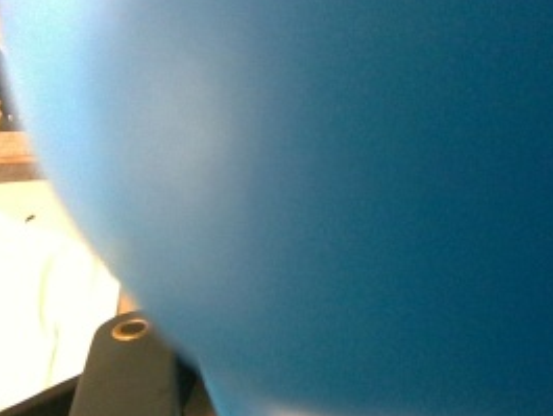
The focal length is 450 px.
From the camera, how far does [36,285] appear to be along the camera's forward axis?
38.5cm

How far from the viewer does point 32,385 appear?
329 millimetres

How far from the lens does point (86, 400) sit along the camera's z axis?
7.0 centimetres

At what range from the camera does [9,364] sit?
33.2cm

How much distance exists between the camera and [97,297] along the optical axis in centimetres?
39.3

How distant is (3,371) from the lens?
32.7 cm

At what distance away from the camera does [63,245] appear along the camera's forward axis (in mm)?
442

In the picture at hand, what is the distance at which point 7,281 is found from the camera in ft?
1.244

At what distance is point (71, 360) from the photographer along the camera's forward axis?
358mm
